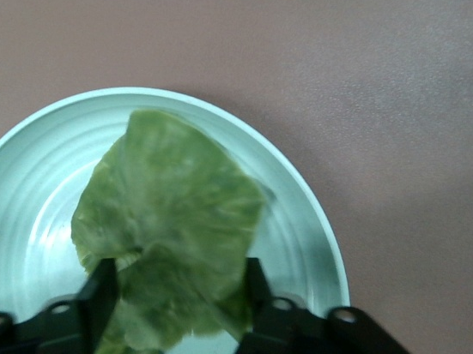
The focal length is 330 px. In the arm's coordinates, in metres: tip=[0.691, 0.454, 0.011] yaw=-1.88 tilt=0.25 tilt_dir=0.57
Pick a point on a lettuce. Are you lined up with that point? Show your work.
Lettuce: pixel (169, 226)
Where the gripper would land: (180, 270)
Gap right in the image ≈ 0.000 m
Gap up in the image ≈ 0.024 m
Image right, in the arm's axes = (cos(yaw), sin(yaw)) = (cos(-1.88), sin(-1.88)) = (-0.304, -0.953)
Image up, in the arm's axes = (-sin(yaw), cos(yaw)) = (0.953, -0.304)
Move = gap right × image right + gap up × image up = 0.000 × (-0.304, -0.953) + 0.024 × (0.953, -0.304) = (0.023, -0.007) m
New position = tip + move = (0.691, 0.454) + (0.023, -0.007) = (0.714, 0.447) m
Length of the move = √(0.023² + (-0.007)²) = 0.024 m
Lined up (within 0.02 m)? 0.024 ≥ 0.02, so no
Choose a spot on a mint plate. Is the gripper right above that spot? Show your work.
Mint plate: pixel (2, 208)
Where the gripper would land: (180, 270)
Gap right in the image ≈ -0.095 m
Gap up in the image ≈ 0.029 m
Image right, in the arm's axes = (cos(yaw), sin(yaw)) = (cos(-1.88), sin(-1.88)) = (-0.304, -0.953)
Image up, in the arm's axes = (-sin(yaw), cos(yaw)) = (0.953, -0.304)
Move = gap right × image right + gap up × image up = -0.095 × (-0.304, -0.953) + 0.029 × (0.953, -0.304) = (0.057, 0.082) m
New position = tip + move = (0.691, 0.454) + (0.057, 0.082) = (0.748, 0.536) m
Length of the move = √(0.057² + 0.082²) = 0.100 m
Lined up (within 0.02 m)? 0.100 ≥ 0.02, so no
